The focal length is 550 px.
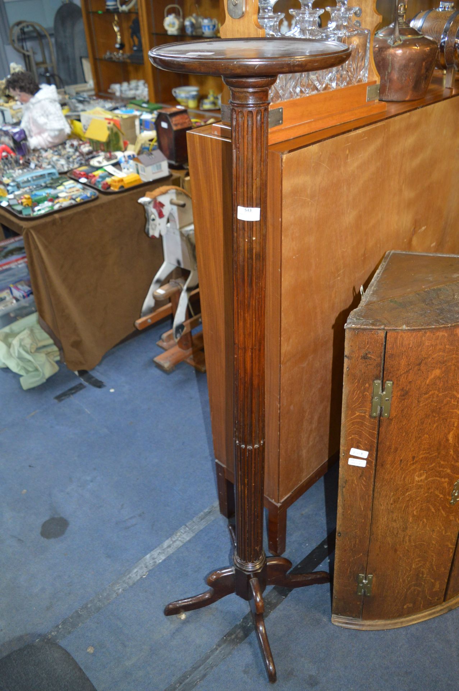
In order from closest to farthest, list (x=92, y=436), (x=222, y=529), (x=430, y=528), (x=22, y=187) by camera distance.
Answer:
1. (x=430, y=528)
2. (x=222, y=529)
3. (x=92, y=436)
4. (x=22, y=187)

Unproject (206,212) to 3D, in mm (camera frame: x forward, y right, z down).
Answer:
(1527, -64, -369)

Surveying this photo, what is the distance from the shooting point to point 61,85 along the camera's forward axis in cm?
565

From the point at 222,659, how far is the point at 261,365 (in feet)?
3.14

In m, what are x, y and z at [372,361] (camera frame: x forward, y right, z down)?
(1.28, 0.33, 0.04)

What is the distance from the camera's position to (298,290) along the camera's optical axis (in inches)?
59.3

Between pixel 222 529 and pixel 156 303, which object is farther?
pixel 156 303

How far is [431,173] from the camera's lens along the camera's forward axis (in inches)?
74.7

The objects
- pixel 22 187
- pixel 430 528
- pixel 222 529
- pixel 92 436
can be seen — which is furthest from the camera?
pixel 22 187

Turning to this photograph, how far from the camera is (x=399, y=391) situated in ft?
4.30

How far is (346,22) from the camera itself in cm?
161

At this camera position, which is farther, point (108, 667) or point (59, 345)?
point (59, 345)

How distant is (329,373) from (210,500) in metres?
0.76

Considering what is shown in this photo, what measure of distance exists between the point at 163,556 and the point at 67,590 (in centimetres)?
34

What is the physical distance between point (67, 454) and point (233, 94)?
1815 mm

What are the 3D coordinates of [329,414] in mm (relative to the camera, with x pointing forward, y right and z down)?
(1945, 353, 242)

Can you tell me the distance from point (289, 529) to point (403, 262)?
1.08 meters

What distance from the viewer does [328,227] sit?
1.52 metres

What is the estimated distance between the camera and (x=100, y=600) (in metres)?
1.83

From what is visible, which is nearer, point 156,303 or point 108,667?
point 108,667

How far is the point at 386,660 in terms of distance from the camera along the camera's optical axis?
5.33 ft

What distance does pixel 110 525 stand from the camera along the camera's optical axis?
2096 millimetres

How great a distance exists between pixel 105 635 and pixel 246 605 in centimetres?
46
